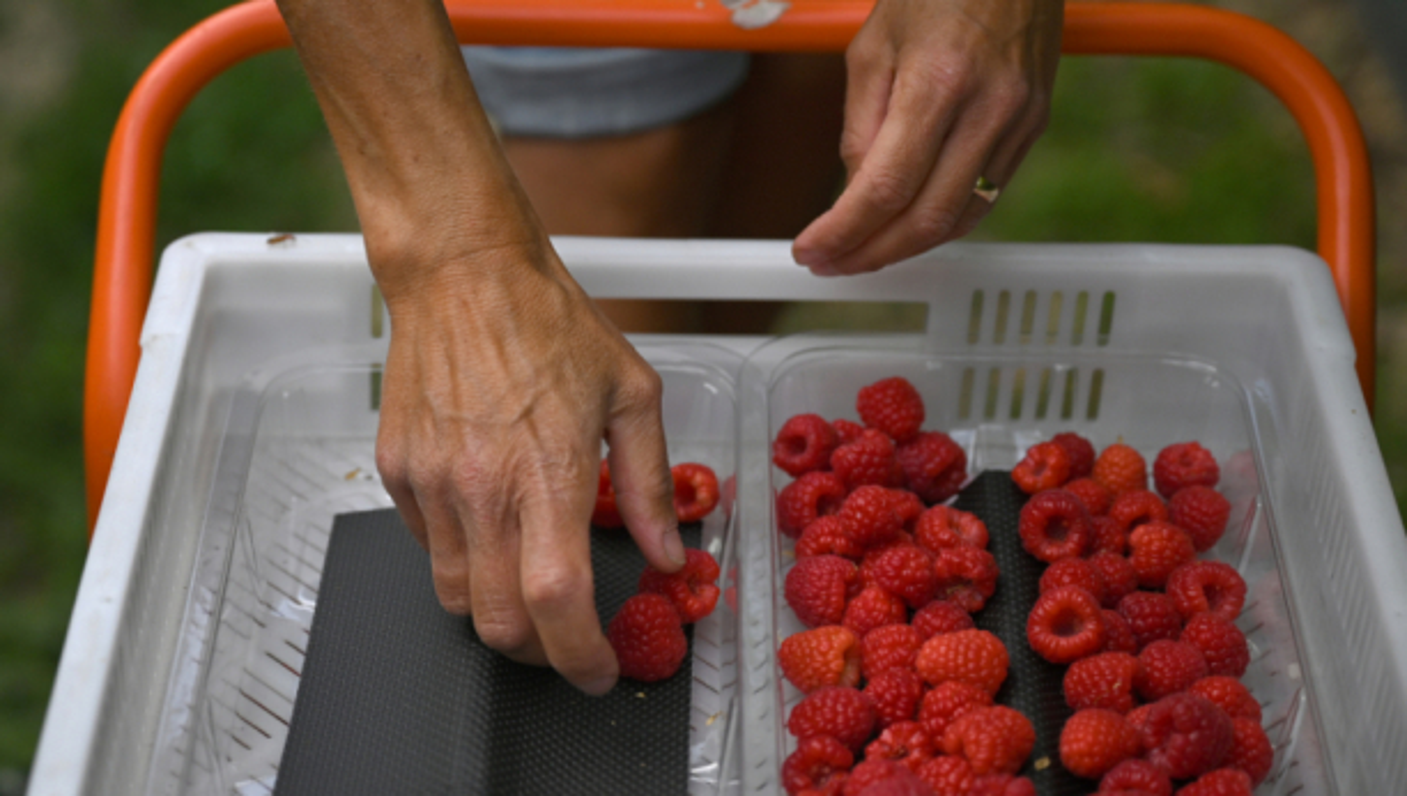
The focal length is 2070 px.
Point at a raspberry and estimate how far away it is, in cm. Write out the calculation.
Location: (964, 659)
Edge pixels: (918, 656), (1008, 661)
Apparent size = sqrt((1008 - 918)**2 + (661 - 656)**2) = 90 px
Physical size ~ 2.3 cm
Distance = focal length * physical size / apparent size = 2070 * 2.3 / 90 = 52.9 cm
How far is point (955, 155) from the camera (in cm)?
56.2
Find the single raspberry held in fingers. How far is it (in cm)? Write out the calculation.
Location: (647, 638)
Edge pixels: (640, 594), (656, 682)
Apparent size = sqrt((656 - 640)**2 + (682 - 594)**2) = 89 px
Physical size ~ 2.3 cm
Distance = focal length * physical size / apparent size = 2070 * 2.3 / 89 = 53.5 cm
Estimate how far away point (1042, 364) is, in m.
0.618
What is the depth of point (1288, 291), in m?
0.598
